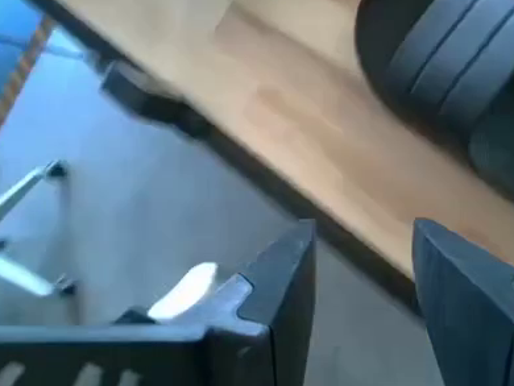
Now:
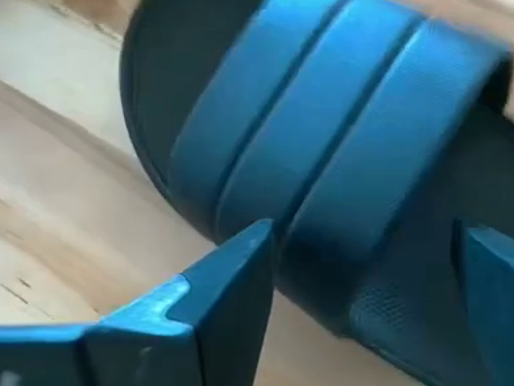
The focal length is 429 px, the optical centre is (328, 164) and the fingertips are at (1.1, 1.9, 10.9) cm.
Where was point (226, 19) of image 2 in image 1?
[418, 0]
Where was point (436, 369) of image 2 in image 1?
out of view
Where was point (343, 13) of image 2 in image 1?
out of view
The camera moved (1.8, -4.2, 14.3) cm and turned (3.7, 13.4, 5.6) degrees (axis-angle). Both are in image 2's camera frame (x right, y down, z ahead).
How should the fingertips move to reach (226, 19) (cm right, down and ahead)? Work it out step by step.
Match in image 1: (418, 0)
Lens distortion: small
Corrected for the turn = (418, 0) rotated by (-3.7, -13.4, -5.6) degrees = (301, 31)
Parallax in x = 301 - 226 = 75 px
Pixels from centre = 301 - 328 = -27 px
Depth = (focal length * move right - pixels from centre * move ahead) / parallax = (429 * 1.8 - (-27) * 14.3) / 75 = (772.2 - (-386.1)) / 75 = 1158.3 / 75 = 15.4 cm
Right of the camera = (x - centre x) * depth / focal length = (226 - 328) * 15.4 / 429 = -3.7 cm
Down from the camera = (y - centre y) * depth / focal length = (19 - 164) * 15.4 / 429 = -5.2 cm
Offset = (right, down, depth) - fingertips = (-3.7, -5.2, 15.4) - (1.1, 1.9, 10.9) = (-4.8, -7.1, 4.5) cm
Is that point where the fingertips would close? no
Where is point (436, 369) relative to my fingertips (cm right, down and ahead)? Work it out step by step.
Match in image 1: out of view, so can't triangulate
Depth by eye ~ 13.1 cm
Right of the camera = (x - centre x) * depth / focal length = (436 - 328) * 13.1 / 429 = 3.3 cm
Down from the camera = (y - centre y) * depth / focal length = (369 - 164) * 13.1 / 429 = 6.3 cm
Offset = (right, down, depth) - fingertips = (3.3, 6.3, 13.1) - (1.1, 1.9, 10.9) = (2.2, 4.4, 2.2) cm
Is that point where the fingertips would close? no
